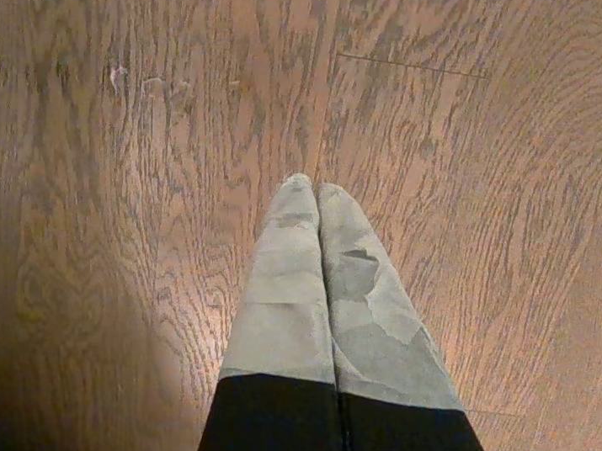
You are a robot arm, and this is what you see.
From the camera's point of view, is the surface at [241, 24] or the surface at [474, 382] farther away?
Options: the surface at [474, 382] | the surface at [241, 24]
the surface at [474, 382]
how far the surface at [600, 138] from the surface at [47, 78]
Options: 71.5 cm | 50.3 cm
50.3 cm
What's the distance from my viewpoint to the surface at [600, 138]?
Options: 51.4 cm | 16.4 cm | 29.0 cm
51.4 cm
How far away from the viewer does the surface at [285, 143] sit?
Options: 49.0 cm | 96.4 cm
49.0 cm
